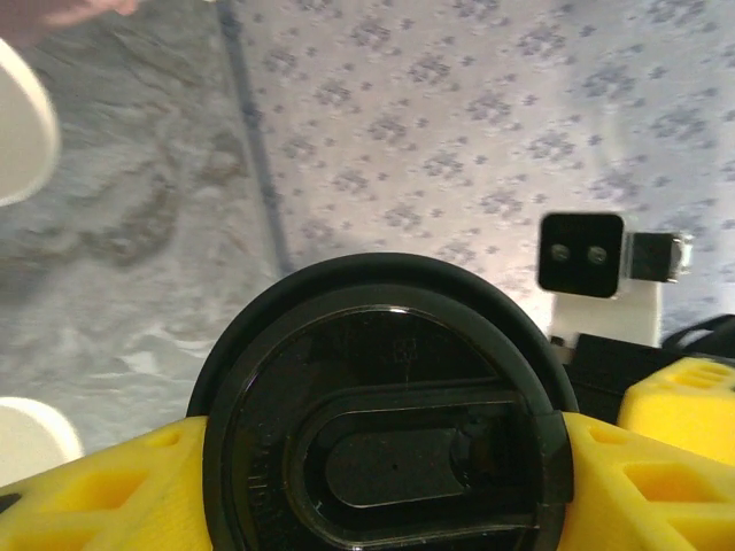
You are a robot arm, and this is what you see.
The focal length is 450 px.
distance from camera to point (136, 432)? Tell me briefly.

That's 37.9cm.

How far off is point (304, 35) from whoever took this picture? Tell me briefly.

I'd estimate 58.0cm.

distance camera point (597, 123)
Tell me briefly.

That's 50.7cm.

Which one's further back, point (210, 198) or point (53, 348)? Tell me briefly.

Point (210, 198), it's more distant.

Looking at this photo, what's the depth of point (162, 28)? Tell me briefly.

44.6cm from the camera.

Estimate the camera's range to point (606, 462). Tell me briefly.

About 7.0cm from the camera.

